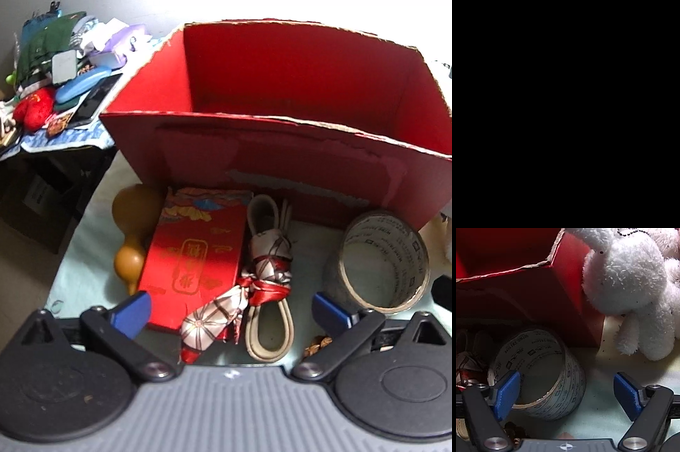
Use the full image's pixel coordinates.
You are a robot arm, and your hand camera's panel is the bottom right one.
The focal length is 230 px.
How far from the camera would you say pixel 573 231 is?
146 millimetres

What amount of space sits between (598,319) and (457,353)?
171 millimetres

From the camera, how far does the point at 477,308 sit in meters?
0.234

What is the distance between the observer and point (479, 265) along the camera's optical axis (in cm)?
44.1

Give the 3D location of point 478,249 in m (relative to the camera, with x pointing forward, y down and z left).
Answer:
(0.418, -0.175, 0.177)

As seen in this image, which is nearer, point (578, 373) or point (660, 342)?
point (660, 342)

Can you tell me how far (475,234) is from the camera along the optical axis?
1.255ft

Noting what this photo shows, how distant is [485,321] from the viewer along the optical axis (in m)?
0.260

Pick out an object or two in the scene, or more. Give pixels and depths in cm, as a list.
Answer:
- white plush rabbit (627, 279): 16.4 cm

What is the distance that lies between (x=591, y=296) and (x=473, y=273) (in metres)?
0.330

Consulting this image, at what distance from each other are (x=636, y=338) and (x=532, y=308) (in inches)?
3.76

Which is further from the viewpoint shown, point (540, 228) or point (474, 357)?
point (540, 228)

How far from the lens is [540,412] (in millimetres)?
210

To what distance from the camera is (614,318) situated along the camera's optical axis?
0.272m

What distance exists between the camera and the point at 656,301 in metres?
0.182

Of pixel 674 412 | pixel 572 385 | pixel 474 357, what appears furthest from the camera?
pixel 474 357

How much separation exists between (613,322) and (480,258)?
0.323m

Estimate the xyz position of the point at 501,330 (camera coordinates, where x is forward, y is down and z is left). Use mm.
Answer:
(273, -10, 79)
